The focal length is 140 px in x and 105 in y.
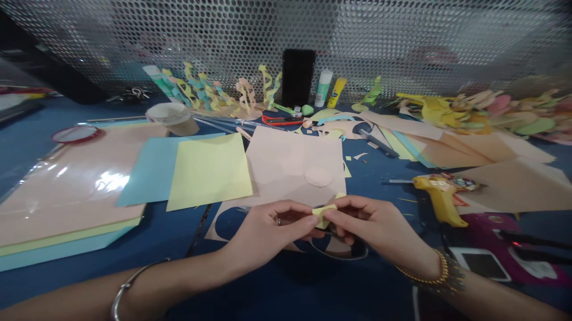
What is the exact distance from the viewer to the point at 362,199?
0.587 ft

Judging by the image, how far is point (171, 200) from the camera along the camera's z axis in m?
0.23

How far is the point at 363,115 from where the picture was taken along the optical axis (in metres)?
0.40

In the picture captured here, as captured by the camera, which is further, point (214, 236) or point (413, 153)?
point (413, 153)

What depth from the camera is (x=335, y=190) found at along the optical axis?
25.7 cm

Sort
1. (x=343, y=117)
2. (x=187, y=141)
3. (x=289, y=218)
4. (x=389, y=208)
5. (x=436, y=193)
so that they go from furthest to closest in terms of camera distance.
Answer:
(x=343, y=117) > (x=187, y=141) > (x=436, y=193) > (x=289, y=218) > (x=389, y=208)

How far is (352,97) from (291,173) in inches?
14.94

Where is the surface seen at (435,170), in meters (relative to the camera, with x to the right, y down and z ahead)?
(0.308, 0.029, 0.293)

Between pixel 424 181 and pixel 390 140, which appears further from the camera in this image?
pixel 390 140

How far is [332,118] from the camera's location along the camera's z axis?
14.89 inches

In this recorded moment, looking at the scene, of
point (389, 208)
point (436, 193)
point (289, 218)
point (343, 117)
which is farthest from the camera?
point (343, 117)

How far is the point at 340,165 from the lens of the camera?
29.4 cm

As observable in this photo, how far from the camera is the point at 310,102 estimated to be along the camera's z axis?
1.459 feet

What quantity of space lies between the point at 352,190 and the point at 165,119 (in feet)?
1.31

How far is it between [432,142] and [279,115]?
39.5cm

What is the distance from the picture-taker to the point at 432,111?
0.40 metres

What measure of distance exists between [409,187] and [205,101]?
1.778 feet

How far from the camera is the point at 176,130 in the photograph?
312mm

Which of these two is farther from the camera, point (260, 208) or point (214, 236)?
point (214, 236)

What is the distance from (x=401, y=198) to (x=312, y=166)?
0.574 feet

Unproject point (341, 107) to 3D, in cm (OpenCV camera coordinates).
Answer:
(18.5, -24.5, 49.4)

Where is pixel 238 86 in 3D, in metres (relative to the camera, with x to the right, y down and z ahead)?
(-0.115, -0.229, 0.327)

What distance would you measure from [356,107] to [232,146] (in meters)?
0.40
